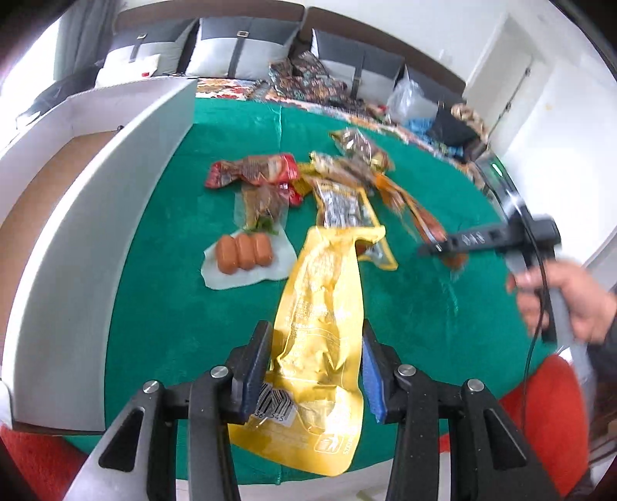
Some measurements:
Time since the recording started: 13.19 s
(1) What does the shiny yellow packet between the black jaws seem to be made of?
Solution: Plastic or foil film
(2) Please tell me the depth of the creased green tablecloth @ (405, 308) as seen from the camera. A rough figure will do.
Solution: 25cm
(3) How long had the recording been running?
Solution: The recording had been running for 13.19 s.
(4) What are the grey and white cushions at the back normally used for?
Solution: Resting or leaning against
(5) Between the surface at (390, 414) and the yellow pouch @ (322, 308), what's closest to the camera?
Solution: the surface at (390, 414)
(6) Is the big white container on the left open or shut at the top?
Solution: Open
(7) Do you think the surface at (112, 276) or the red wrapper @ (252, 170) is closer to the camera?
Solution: the surface at (112, 276)
